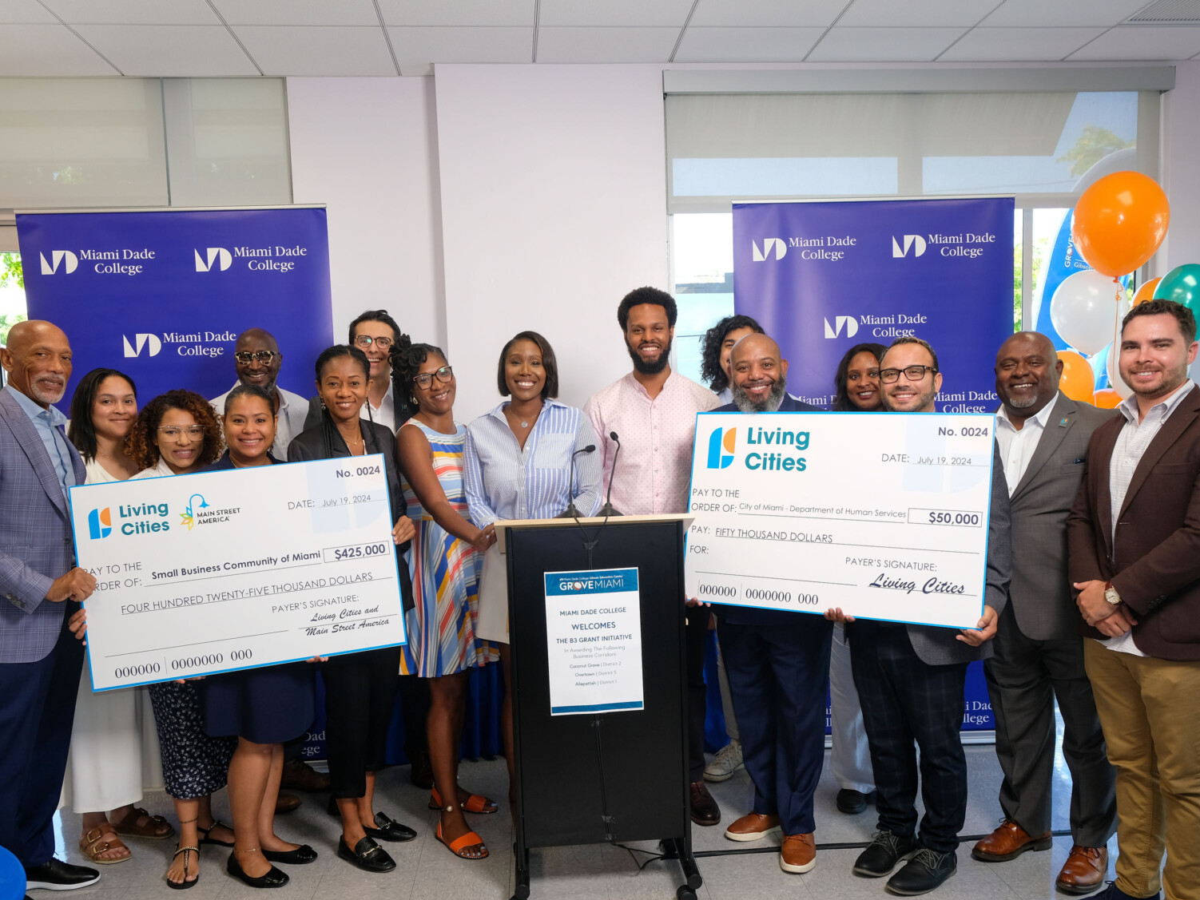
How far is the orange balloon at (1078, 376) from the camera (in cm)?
422.3
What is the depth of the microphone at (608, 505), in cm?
310.5
